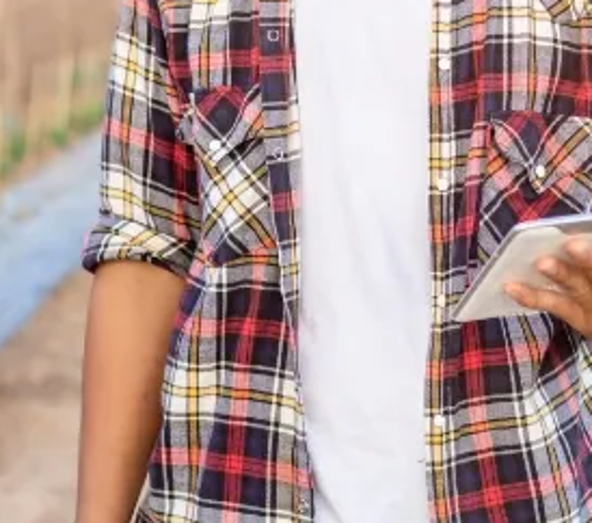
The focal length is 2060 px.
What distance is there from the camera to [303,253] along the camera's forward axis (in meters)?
1.35

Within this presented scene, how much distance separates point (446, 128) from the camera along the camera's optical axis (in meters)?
1.32

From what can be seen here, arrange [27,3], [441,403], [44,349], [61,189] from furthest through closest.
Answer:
1. [27,3]
2. [61,189]
3. [44,349]
4. [441,403]

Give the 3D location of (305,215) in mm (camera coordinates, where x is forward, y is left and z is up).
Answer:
(1348, -6, 30)

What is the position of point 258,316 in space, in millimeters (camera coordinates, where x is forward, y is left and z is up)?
(1349, 24, -36)

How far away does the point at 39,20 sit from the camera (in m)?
15.5

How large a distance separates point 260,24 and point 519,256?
11.3 inches

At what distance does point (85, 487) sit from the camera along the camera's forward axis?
1.44 meters

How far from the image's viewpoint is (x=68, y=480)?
4.00 meters

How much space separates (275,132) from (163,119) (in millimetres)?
111

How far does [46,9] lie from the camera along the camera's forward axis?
16.6 metres

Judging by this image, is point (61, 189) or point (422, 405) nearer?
point (422, 405)

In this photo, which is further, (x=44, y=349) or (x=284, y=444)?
(x=44, y=349)

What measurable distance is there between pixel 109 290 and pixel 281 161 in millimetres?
174

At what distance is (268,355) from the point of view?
52.7 inches

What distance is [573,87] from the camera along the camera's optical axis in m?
1.34

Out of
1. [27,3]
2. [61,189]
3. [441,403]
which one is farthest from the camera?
[27,3]

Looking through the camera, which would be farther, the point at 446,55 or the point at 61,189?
the point at 61,189

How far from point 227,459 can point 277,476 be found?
0.13 ft

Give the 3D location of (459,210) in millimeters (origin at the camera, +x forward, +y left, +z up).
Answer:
(1317, -104, 32)

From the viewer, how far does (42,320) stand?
536 centimetres

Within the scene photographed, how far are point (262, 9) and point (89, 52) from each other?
1177cm

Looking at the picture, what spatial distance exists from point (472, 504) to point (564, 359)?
0.13 metres
